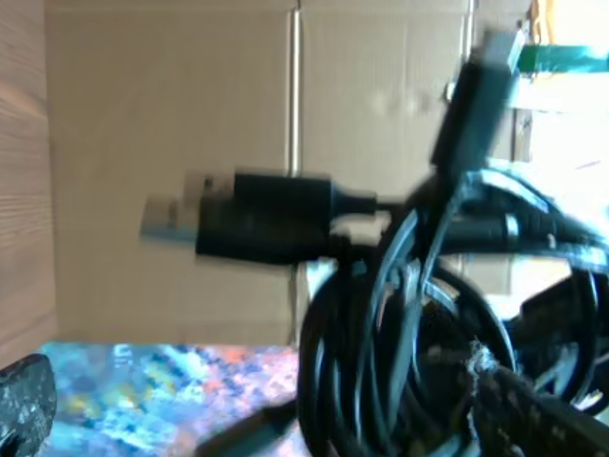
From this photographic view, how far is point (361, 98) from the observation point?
0.813m

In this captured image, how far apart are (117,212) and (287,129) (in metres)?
0.339

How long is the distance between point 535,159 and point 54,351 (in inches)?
37.40

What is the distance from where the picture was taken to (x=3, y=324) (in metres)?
0.649

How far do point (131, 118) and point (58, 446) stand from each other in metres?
0.647

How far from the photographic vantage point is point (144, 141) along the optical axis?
2.604ft

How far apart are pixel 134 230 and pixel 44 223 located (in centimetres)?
15.2

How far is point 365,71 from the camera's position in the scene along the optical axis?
80.8 cm

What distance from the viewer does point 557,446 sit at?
0.074m

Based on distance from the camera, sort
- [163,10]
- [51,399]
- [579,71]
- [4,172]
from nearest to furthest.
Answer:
[51,399]
[4,172]
[163,10]
[579,71]

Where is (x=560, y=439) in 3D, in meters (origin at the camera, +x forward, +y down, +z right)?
(0.073, 0.032, 0.038)

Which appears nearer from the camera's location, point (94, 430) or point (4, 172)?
point (4, 172)

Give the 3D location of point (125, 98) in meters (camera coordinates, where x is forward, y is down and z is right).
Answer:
(0.782, -0.228, -0.314)

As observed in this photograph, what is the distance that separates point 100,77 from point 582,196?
2.884 ft

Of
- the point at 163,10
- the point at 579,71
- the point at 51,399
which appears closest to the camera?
the point at 51,399

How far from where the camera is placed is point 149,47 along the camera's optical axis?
0.775 meters

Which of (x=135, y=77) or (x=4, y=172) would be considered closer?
(x=4, y=172)

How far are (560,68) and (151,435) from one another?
1.001m

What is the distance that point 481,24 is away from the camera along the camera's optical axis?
2.659 feet

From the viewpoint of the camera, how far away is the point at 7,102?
0.649 meters

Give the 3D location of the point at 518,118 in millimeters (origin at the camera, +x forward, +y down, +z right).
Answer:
(826, -193, 372)

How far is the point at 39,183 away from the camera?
749mm

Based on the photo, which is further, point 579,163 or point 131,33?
point 579,163
